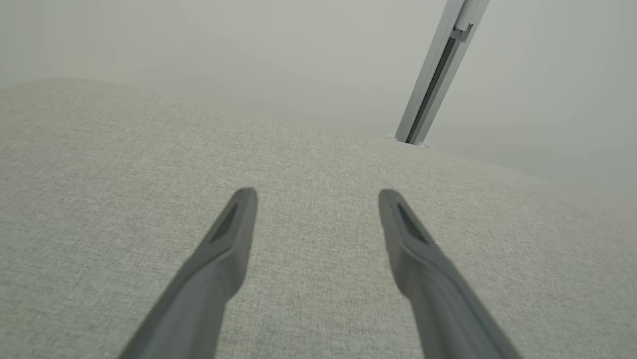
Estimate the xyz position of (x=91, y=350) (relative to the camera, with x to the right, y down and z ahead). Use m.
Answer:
(-0.107, 0.080, 0.153)

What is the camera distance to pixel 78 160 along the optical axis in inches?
10.25

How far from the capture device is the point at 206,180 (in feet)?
0.876

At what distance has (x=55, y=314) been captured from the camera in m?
0.162

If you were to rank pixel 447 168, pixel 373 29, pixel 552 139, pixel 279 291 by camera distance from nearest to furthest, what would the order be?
pixel 279 291 → pixel 447 168 → pixel 373 29 → pixel 552 139

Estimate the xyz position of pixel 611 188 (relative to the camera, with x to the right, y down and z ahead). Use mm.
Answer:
(727, 22, 760)

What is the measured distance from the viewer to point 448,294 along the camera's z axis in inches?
2.65

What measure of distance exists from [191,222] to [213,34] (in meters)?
0.526

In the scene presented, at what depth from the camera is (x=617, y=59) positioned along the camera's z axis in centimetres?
60.4

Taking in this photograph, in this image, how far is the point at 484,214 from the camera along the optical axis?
0.999 ft

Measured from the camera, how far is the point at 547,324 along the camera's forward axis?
0.210 metres

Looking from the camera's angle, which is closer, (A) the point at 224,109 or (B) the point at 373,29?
(A) the point at 224,109

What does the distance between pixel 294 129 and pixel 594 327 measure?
324mm

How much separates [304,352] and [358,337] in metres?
0.032

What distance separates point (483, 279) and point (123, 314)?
0.230m

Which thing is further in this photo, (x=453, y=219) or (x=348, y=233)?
(x=453, y=219)

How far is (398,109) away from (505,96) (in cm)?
22.5

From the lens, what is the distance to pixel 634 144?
2.284 ft

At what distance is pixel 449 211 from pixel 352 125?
0.452m

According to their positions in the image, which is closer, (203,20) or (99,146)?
(99,146)

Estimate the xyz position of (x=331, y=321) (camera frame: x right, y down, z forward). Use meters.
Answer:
(0.008, 0.081, 0.185)

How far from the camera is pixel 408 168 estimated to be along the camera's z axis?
355 millimetres

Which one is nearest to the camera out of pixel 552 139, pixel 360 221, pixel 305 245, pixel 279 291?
pixel 279 291
